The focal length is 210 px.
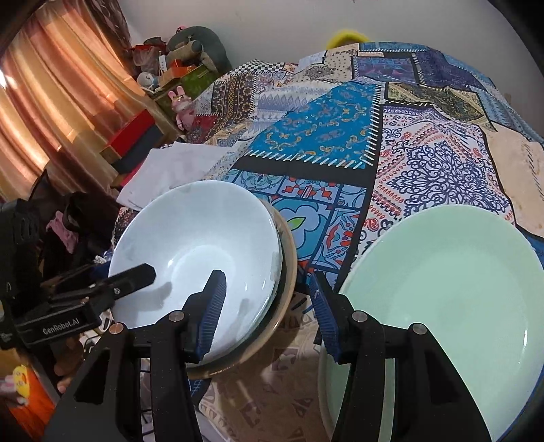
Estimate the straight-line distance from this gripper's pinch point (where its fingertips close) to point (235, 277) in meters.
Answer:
0.043

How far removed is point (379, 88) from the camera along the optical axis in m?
0.285

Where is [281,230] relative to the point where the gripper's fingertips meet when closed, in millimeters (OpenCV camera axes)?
(9, -34, 13)

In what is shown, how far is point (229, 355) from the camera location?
9.8 cm

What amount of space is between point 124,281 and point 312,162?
226 millimetres

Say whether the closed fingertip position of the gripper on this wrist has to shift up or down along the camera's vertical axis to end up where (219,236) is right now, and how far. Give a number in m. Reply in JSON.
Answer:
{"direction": "up", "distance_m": 0.027}

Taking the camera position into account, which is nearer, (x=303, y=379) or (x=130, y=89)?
(x=303, y=379)

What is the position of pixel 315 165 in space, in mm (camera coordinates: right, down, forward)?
(57, -70, 232)

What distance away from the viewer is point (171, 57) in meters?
1.085

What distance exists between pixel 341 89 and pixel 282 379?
1.431 feet

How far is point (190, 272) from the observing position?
7.00 inches

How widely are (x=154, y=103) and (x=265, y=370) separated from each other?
1.751m

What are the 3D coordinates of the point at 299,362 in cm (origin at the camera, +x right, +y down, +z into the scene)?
(2.3, 9.3, 12.0)

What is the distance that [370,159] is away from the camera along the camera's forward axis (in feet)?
0.686

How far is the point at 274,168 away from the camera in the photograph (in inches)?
9.89

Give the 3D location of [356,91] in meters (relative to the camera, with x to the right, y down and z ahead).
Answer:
(0.167, -0.249, 0.305)

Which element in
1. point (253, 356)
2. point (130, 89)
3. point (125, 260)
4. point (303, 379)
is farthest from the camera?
point (130, 89)

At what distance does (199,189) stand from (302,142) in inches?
6.33

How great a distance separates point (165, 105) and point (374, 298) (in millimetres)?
1695

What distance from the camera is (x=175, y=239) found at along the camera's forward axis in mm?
185

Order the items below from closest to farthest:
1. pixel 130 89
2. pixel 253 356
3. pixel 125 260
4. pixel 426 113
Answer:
pixel 253 356 → pixel 125 260 → pixel 426 113 → pixel 130 89

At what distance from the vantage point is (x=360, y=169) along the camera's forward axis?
0.207m

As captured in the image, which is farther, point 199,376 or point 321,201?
point 321,201

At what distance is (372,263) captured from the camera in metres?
0.114

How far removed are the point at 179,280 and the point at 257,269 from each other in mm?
80

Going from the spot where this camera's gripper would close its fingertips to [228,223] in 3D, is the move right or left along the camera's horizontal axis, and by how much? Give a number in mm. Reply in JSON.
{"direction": "left", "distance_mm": 32}

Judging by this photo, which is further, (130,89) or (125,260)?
(130,89)
